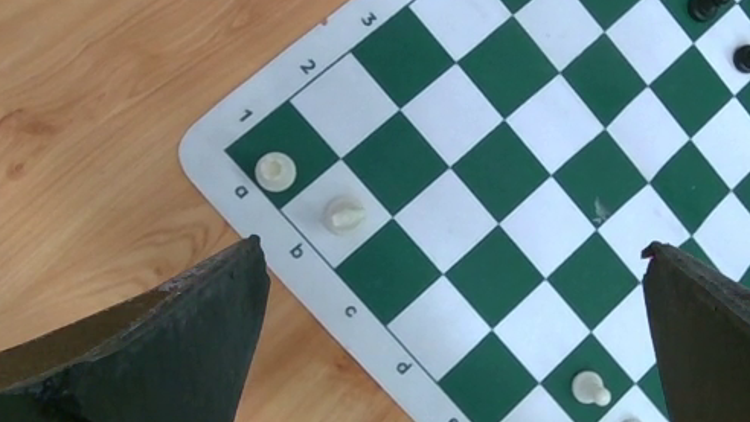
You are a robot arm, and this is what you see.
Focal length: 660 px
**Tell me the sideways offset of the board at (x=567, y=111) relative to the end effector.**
Right: 55 mm.

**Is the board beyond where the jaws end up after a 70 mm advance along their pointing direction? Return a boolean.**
True

